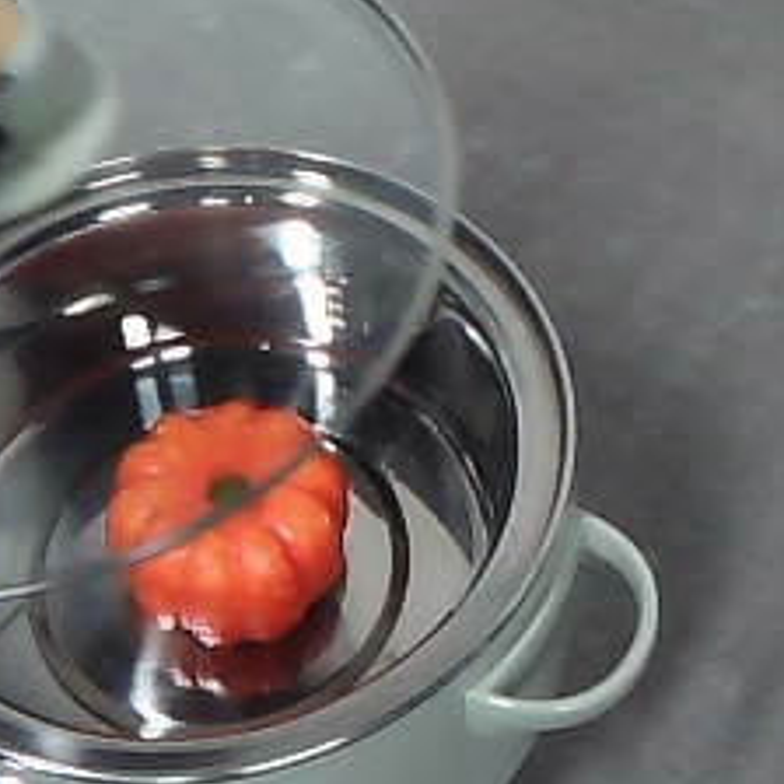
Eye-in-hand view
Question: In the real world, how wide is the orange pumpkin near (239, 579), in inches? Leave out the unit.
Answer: 3.0

